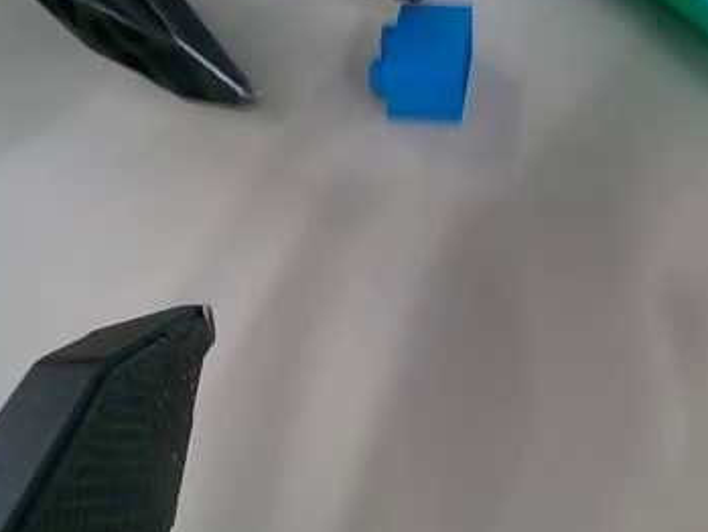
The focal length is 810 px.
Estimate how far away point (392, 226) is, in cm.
19.1
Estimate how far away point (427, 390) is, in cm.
16.0
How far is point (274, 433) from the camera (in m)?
0.155
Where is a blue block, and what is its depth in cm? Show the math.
Location: (418, 74)
Edge pixels: (417, 118), (424, 4)
Apparent size = sqrt((424 - 417)^2 + (118 - 4)^2) = 114 px
Real size ≈ 3.1 cm
Depth = focal length * real size / apparent size = 810 * 3.1 / 114 = 22.0 cm
